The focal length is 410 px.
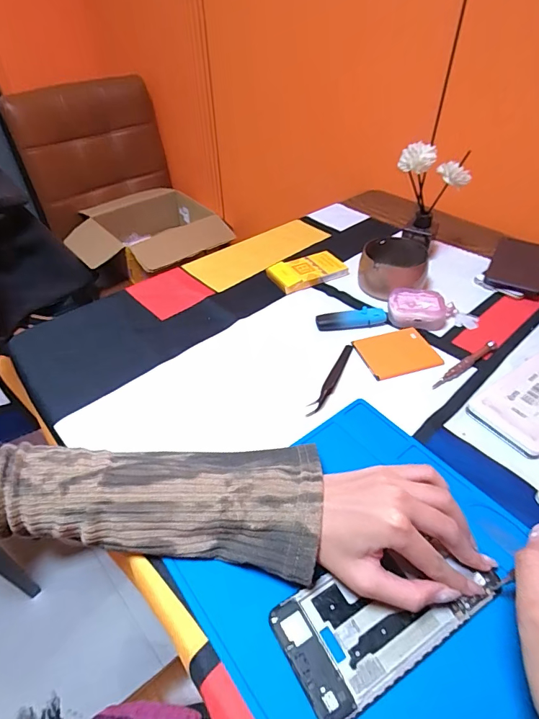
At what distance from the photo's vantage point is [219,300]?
54.5 centimetres

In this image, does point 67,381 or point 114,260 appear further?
point 114,260

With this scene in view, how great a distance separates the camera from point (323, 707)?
0.236 metres

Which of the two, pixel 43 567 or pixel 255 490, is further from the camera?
pixel 43 567

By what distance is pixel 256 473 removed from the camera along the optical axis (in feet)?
1.011

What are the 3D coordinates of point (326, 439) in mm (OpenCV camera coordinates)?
(52, 73, 378)

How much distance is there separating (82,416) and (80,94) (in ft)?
3.558

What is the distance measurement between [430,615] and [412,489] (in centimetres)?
8.2

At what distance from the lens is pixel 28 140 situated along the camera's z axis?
112.0 cm

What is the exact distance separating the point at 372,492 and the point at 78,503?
0.680 ft

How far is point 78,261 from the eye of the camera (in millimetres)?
1044

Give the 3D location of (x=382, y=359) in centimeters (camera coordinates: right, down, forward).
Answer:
(12.4, 0.0, 45.2)

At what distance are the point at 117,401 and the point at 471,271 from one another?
0.496 meters

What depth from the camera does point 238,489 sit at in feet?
0.967

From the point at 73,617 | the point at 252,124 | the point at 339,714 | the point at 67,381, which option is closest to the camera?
the point at 339,714

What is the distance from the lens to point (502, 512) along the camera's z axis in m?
0.325

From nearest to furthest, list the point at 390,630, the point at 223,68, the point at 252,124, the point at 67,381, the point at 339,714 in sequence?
the point at 339,714 < the point at 390,630 < the point at 67,381 < the point at 223,68 < the point at 252,124

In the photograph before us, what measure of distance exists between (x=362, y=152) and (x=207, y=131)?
1.795 ft

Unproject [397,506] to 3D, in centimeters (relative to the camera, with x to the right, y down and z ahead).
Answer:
(8.1, 9.3, 25.8)

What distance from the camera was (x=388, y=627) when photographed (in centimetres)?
26.7

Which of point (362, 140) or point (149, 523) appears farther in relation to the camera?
point (362, 140)

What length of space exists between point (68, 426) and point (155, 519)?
0.559 ft

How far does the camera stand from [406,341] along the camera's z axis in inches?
18.58
